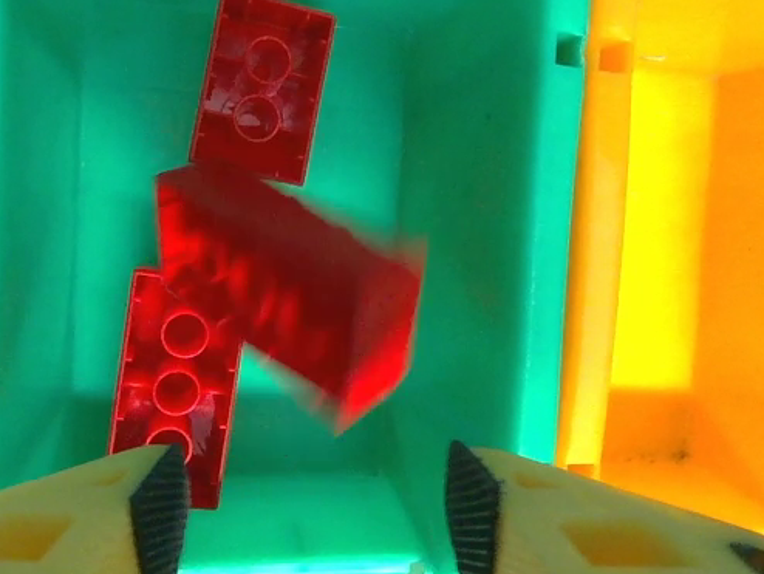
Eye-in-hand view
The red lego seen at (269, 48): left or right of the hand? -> Easy: left.
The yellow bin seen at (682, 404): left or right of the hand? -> Easy: right.
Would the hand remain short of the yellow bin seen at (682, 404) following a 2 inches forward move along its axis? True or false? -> True.
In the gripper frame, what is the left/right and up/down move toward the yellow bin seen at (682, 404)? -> Move the gripper 5.3 inches to the right and 3.0 inches down.
